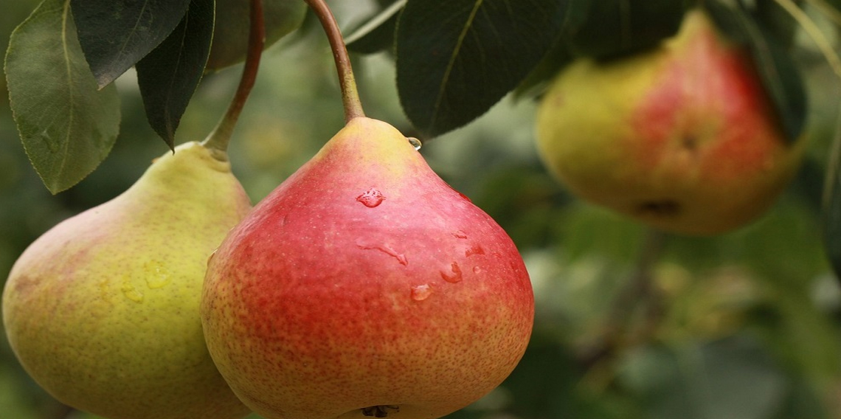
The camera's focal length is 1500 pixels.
### Measure the width of the pear seen at [670, 133] from the image.
7.8 cm.

### Which is nearest the camera out of the pear seen at [670, 133] and the dew on fruit seen at [383, 250]?
The dew on fruit.

### Report the longest visible dimension of the dew on fruit seen at [383, 250].
1.1 cm.

